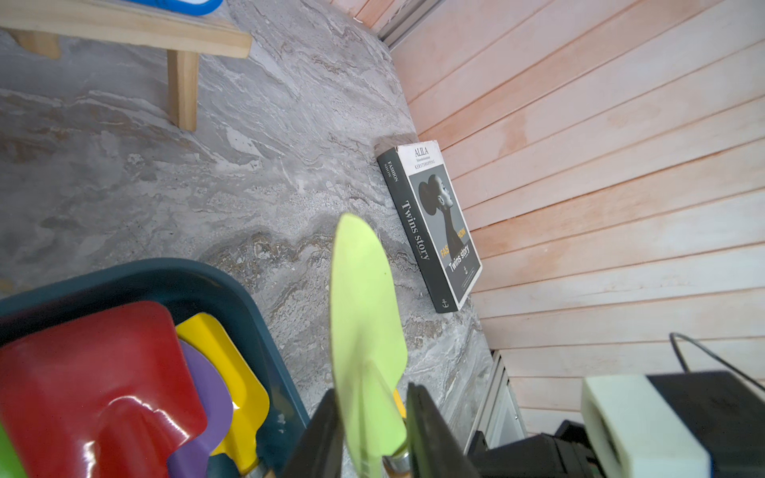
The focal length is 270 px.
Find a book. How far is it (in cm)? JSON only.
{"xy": [412, 166], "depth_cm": 44.0}
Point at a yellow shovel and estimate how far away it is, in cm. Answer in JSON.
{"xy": [200, 331], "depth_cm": 17.1}
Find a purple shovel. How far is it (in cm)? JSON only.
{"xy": [187, 462], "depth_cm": 16.6}
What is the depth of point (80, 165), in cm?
17.0
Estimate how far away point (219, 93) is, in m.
0.253
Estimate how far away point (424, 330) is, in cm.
42.9
